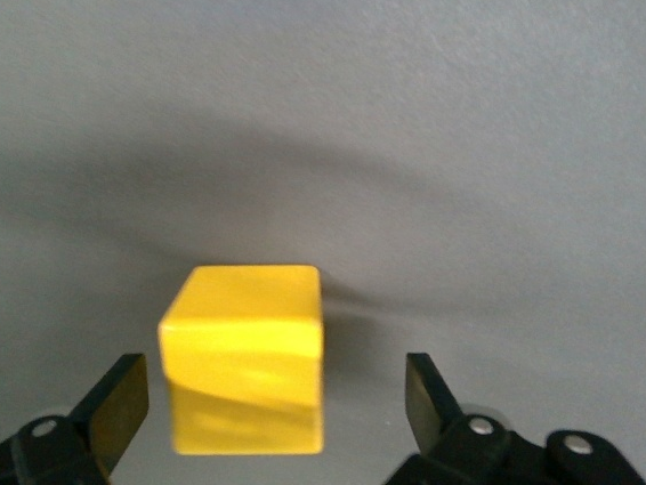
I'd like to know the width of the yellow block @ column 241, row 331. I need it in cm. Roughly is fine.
About 5 cm.
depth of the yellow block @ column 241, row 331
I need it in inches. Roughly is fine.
About 5 in.
